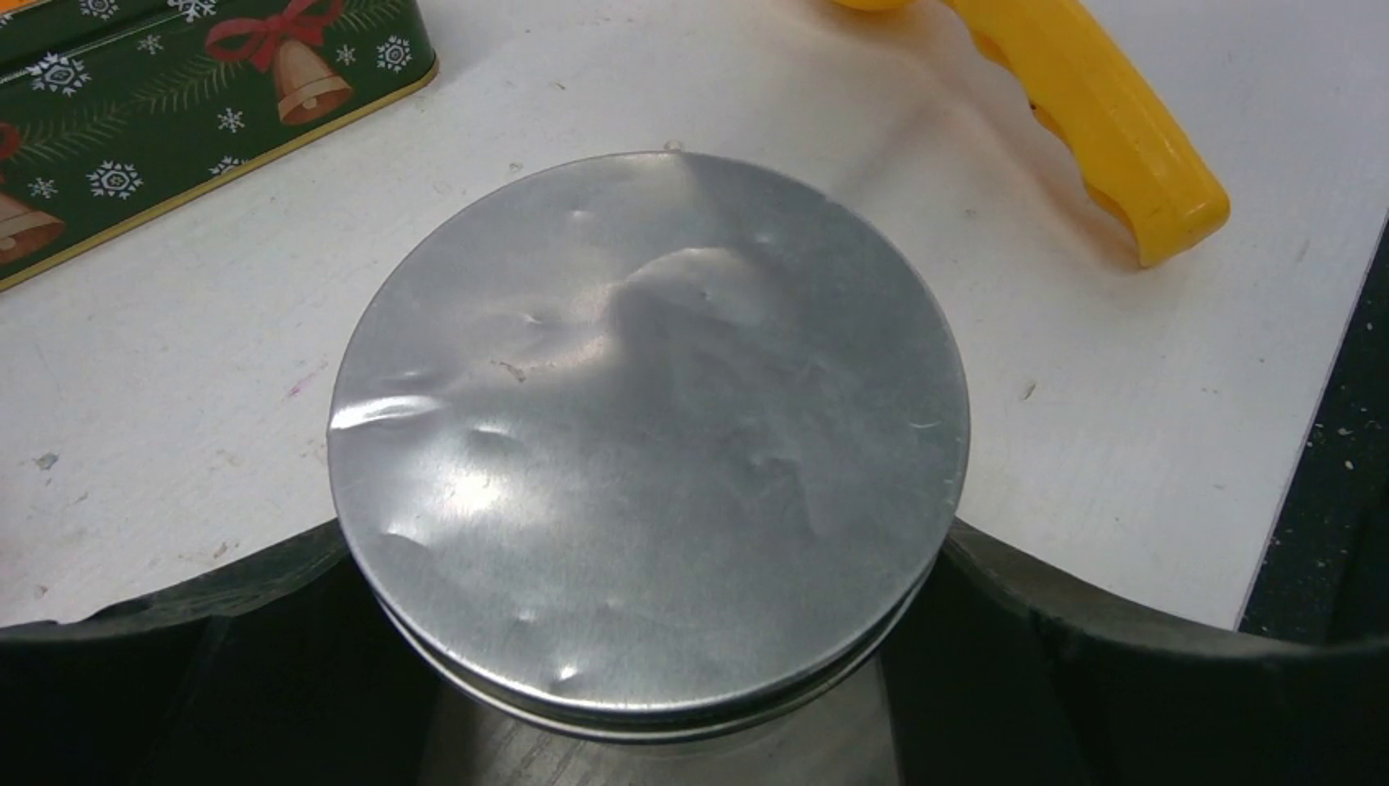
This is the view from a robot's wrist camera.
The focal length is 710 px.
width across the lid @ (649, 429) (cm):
7.8
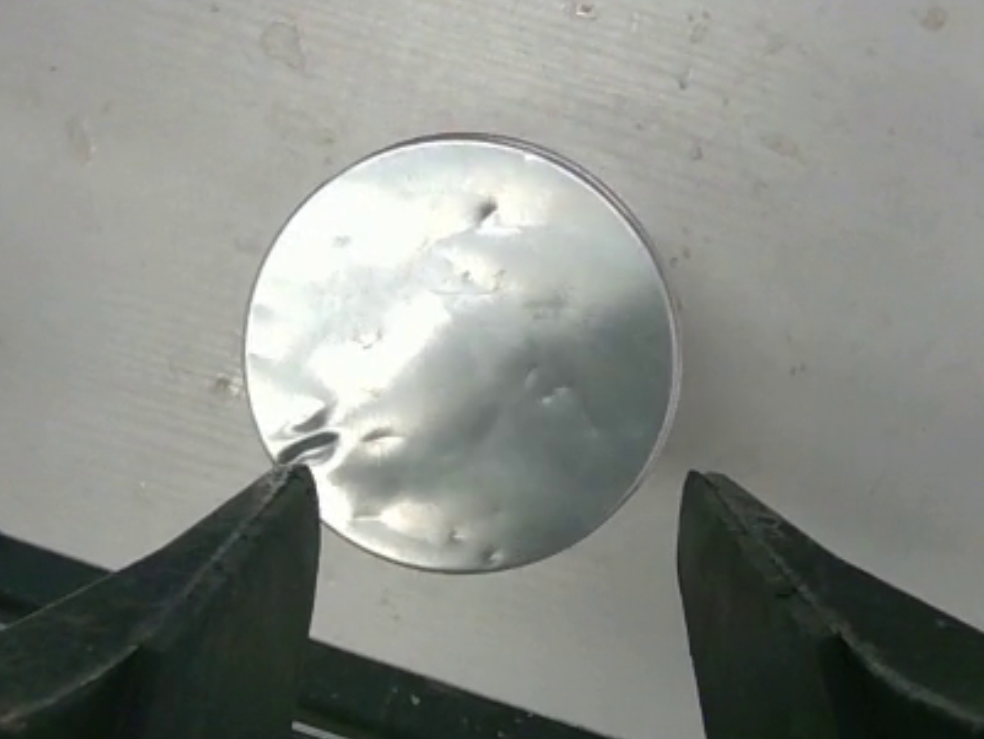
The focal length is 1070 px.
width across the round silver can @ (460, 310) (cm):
8.2
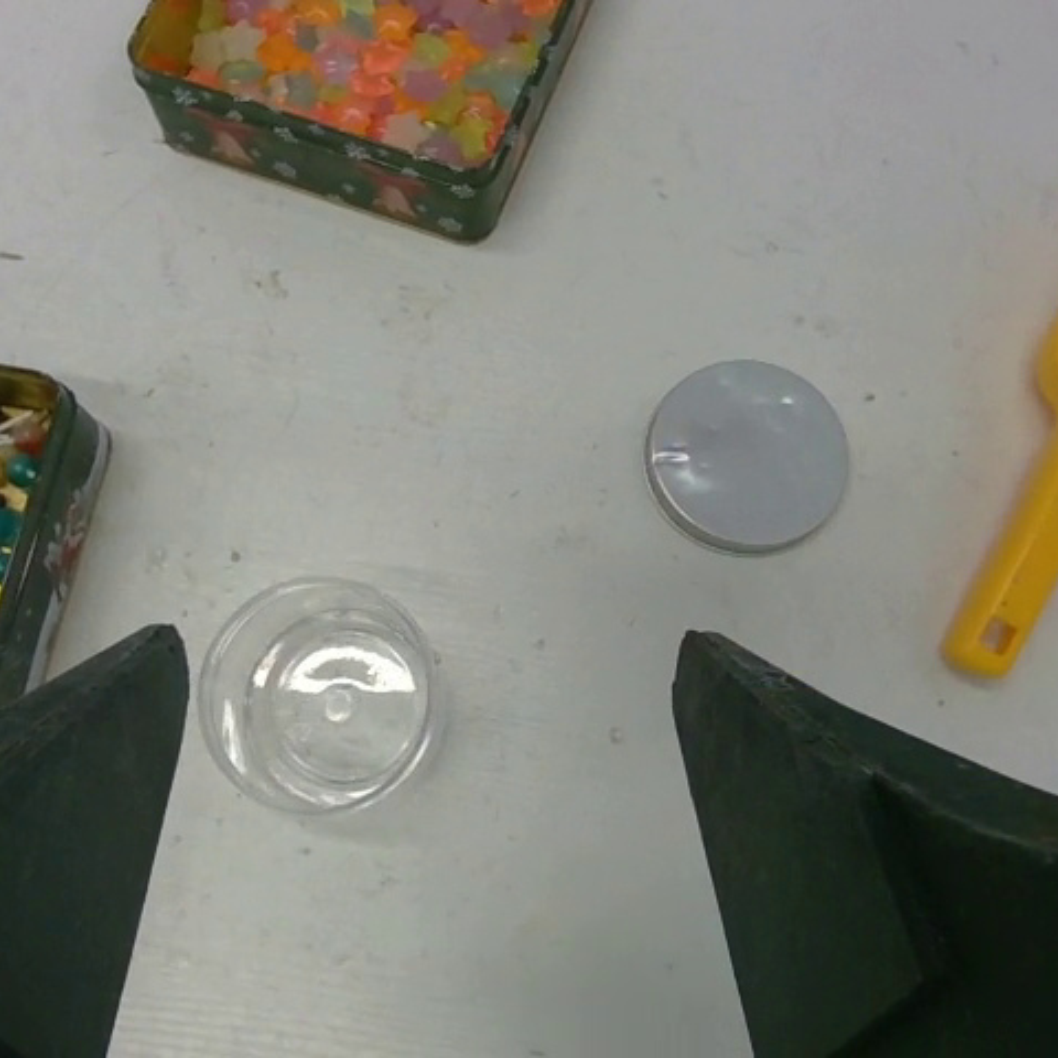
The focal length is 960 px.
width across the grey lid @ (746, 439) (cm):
8.3
